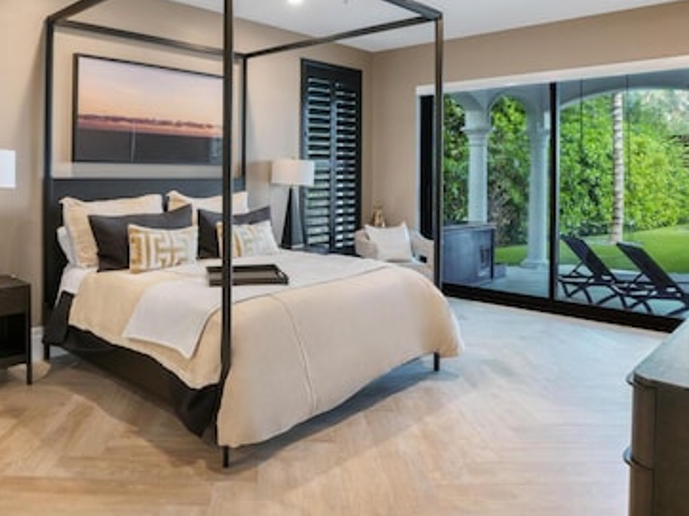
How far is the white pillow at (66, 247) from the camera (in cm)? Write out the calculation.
Edge pixels: (59, 226), (72, 264)
Physical size ≈ 27.4 cm
Size in the image = sqrt((72 - 59)^2 + (264 - 226)^2) = 40 px
Focal length ≈ 600 px
Depth = focal length * physical size / size in the image = 600 * 27.4 / 40 = 411.0 cm
